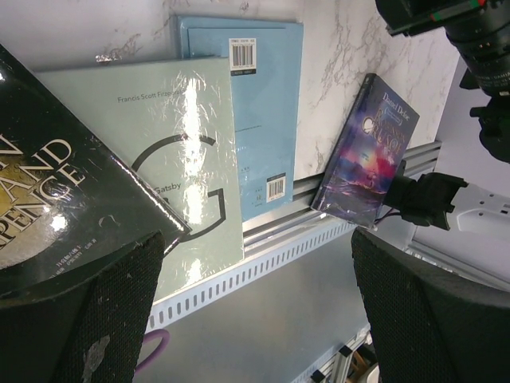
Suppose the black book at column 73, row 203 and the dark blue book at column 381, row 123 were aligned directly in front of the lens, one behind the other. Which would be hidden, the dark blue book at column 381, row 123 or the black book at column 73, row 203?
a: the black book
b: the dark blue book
b

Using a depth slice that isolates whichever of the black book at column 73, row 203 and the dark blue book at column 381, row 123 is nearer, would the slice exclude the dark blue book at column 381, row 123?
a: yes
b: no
a

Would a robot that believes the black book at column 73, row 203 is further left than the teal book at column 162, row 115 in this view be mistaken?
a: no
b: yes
a

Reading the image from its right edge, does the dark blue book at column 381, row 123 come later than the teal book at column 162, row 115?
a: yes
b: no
b

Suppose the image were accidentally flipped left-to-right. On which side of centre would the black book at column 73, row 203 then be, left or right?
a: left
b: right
b

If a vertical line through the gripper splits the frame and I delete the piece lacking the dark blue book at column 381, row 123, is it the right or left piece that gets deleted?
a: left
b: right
a

